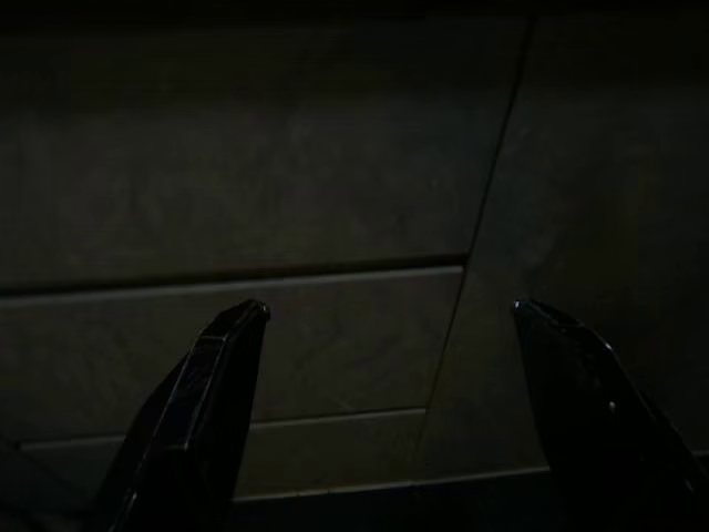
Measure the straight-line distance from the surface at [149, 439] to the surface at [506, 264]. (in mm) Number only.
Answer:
374
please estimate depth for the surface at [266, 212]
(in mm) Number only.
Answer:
345
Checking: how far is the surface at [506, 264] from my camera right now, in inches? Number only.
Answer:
15.8
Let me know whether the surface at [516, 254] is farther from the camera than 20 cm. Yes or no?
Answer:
yes
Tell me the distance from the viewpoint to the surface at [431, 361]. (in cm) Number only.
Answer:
50.1
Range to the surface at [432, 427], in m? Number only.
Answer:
0.601
